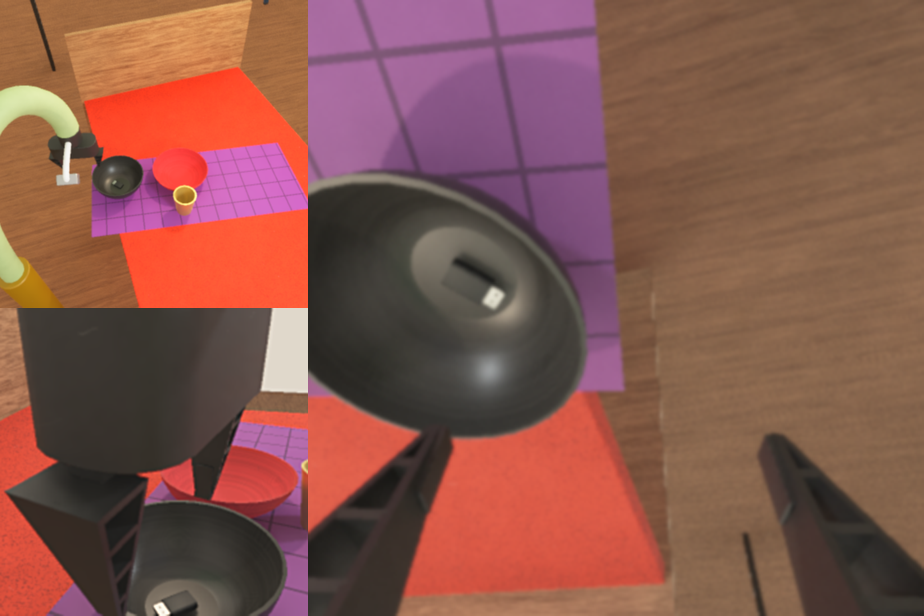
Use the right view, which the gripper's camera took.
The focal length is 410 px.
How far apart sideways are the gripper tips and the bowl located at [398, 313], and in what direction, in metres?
left: 0.14
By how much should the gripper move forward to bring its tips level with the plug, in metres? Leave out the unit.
0.13
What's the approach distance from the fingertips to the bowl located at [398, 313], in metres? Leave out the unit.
0.14
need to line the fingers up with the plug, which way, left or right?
left
